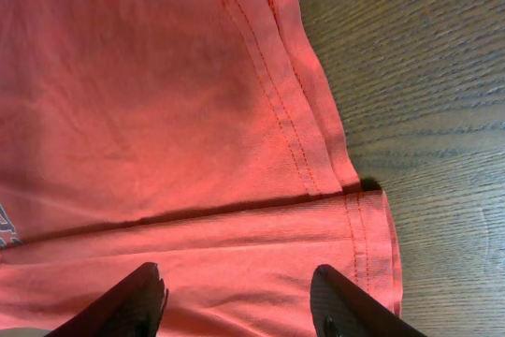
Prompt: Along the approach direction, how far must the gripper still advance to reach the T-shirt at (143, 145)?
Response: ~4.8 in

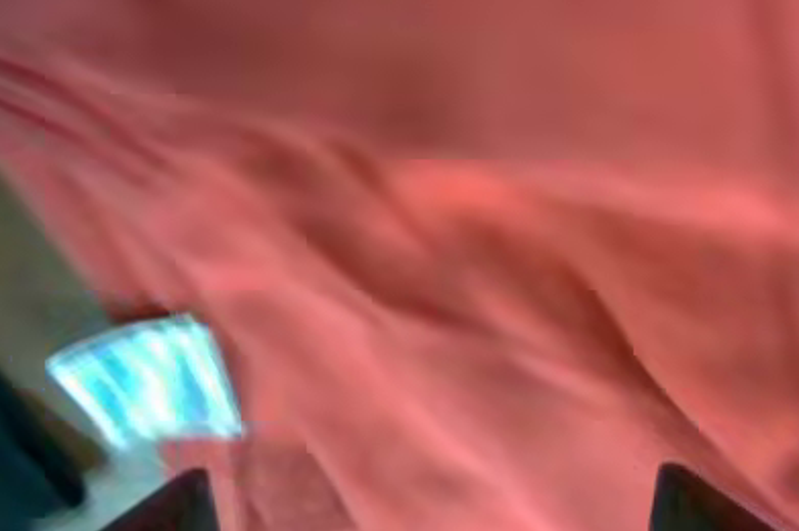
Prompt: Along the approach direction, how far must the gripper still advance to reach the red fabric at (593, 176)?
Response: ~2.5 in

